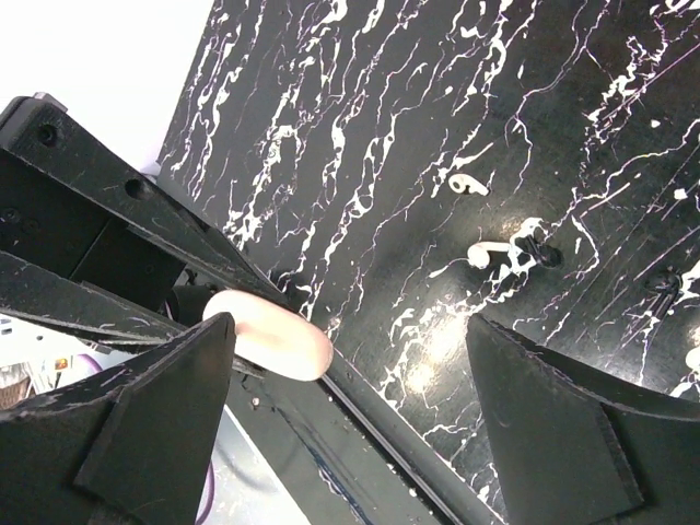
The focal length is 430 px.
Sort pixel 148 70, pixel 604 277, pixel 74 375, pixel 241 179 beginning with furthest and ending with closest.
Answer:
pixel 74 375 > pixel 148 70 > pixel 241 179 > pixel 604 277

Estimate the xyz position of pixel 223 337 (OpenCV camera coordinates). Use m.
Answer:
(-0.041, 0.022, 0.135)

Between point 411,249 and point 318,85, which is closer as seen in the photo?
point 411,249

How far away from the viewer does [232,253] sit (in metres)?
0.19

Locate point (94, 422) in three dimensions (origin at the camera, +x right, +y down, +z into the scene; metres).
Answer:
(-0.042, 0.025, 0.069)

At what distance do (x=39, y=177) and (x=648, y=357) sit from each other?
0.34m

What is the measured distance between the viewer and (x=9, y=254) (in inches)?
6.27

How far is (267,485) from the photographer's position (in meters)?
0.47

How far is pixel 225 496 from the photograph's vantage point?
514mm

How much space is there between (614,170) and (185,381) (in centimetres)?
29.6

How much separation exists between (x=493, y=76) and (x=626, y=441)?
1.101 ft

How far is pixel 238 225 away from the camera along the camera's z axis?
524mm

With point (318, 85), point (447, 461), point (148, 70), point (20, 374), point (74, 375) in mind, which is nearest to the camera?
point (447, 461)

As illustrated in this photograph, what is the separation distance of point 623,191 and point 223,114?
466 millimetres

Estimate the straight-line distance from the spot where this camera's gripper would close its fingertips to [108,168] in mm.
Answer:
108

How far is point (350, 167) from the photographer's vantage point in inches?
16.59

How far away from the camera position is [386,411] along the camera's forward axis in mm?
386

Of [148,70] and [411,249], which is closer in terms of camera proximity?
[411,249]

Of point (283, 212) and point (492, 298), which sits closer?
point (492, 298)

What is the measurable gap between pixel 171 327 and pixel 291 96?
1.240 ft

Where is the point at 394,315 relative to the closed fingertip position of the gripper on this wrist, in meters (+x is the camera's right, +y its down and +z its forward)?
(0.037, 0.024, 0.235)

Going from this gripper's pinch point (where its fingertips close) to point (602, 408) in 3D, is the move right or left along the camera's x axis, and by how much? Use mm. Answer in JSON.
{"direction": "right", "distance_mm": 42}

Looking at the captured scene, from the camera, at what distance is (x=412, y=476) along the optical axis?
36.7 cm

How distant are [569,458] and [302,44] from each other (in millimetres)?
492

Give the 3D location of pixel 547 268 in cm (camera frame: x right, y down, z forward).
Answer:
(13.9, 0.1, 30.8)

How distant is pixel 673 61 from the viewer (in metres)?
0.27

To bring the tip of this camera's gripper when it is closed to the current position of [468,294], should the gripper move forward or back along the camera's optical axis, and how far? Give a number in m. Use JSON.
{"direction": "forward", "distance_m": 0.194}
